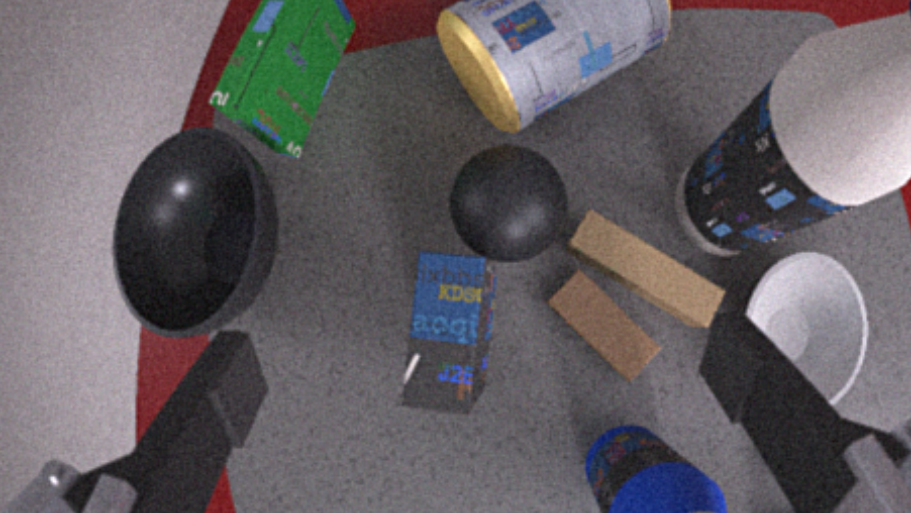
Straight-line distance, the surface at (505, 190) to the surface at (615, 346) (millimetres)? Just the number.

99

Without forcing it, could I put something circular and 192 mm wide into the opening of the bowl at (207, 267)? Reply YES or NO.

NO.

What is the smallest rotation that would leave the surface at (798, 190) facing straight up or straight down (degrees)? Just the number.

90

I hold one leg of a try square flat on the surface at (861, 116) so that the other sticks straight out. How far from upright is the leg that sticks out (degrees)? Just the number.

66

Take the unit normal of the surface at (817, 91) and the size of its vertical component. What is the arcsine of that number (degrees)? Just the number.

24

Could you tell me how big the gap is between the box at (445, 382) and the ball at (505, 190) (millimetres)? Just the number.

5

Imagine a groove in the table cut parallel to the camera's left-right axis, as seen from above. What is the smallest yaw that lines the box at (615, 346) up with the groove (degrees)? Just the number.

46

